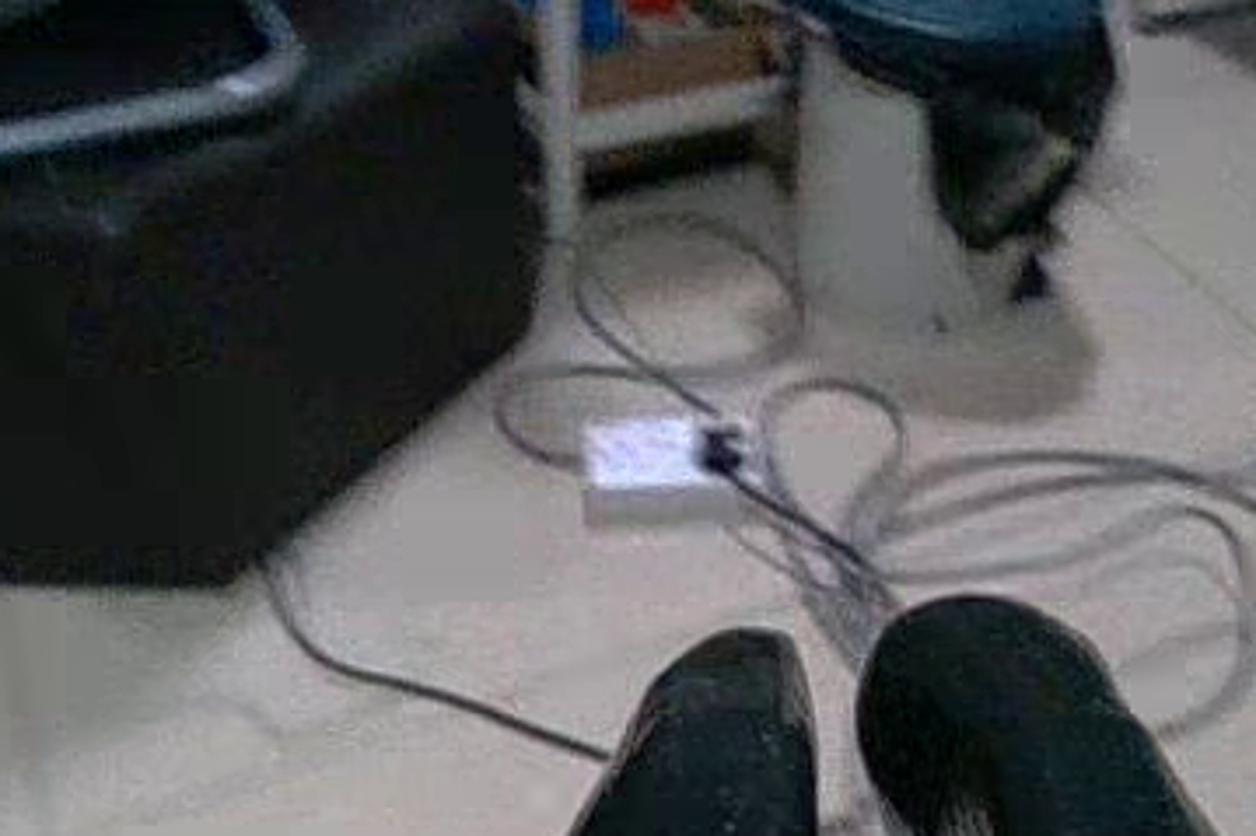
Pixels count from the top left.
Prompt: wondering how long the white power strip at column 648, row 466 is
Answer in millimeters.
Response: 130 mm

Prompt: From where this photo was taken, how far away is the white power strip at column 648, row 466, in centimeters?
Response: 111.6 cm

